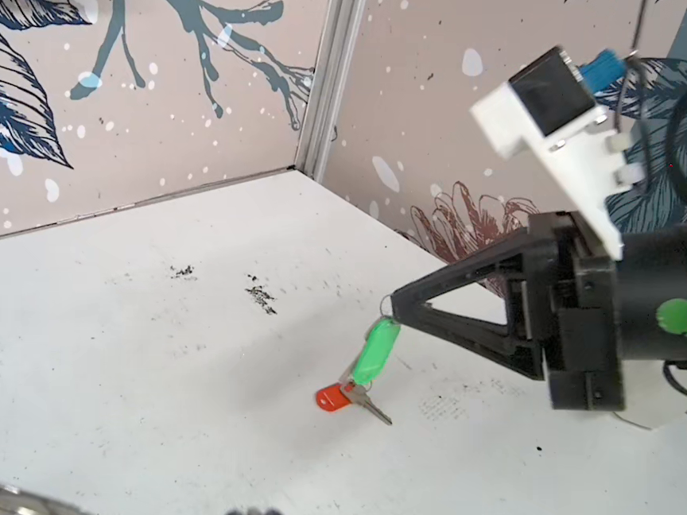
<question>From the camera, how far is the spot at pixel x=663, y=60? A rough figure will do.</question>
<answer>62 cm</answer>
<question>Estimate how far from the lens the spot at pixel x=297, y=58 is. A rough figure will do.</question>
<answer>83 cm</answer>
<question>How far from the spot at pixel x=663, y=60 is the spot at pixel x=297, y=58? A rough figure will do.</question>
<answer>47 cm</answer>
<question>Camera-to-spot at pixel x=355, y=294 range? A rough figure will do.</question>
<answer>65 cm</answer>
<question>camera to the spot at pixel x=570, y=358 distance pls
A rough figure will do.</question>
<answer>26 cm</answer>
